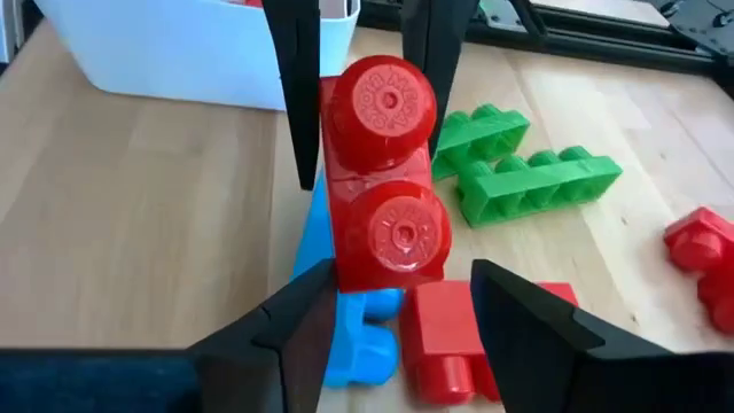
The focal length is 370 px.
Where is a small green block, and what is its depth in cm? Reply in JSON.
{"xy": [564, 179], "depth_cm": 25.7}
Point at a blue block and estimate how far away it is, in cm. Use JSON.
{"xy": [362, 356], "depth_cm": 16.4}
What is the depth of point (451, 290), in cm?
19.1
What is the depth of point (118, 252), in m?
0.20
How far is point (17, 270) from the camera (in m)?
0.18
